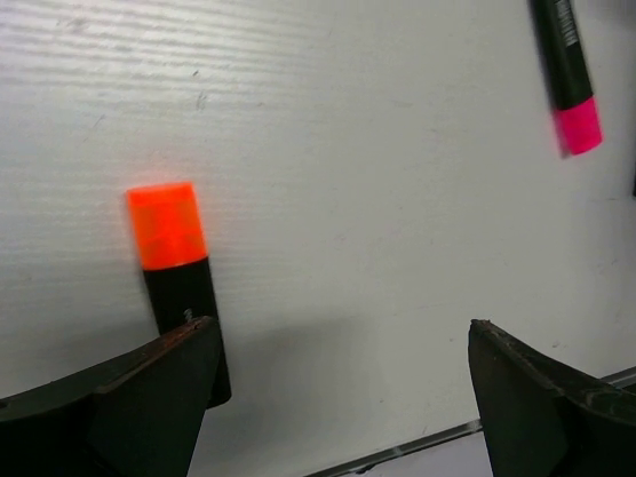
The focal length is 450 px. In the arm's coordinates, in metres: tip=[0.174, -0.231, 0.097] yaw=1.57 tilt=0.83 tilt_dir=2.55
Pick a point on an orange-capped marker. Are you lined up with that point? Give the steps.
Orange-capped marker: pixel (164, 211)
Going straight down, the gripper lands at: (257, 279)
Error right in the image ≈ -0.041 m
Error up in the image ≈ 0.036 m
Image right, in the arm's axes = (cos(yaw), sin(yaw)) = (cos(1.57), sin(1.57)) = (0.001, 1.000)
Image up, in the arm's axes = (-sin(yaw), cos(yaw)) = (-1.000, 0.001)
Move = error right × image right + error up × image up = -0.041 × (0.001, 1.000) + 0.036 × (-1.000, 0.001) = (-0.036, -0.041) m
Goal = tip + move = (0.174, -0.231) + (-0.036, -0.041) = (0.138, -0.272) m
Distance to move = √((-0.036)² + (-0.041)²) = 0.055 m
Lined up (within 0.02 m)? 0.055 ≥ 0.02, so no
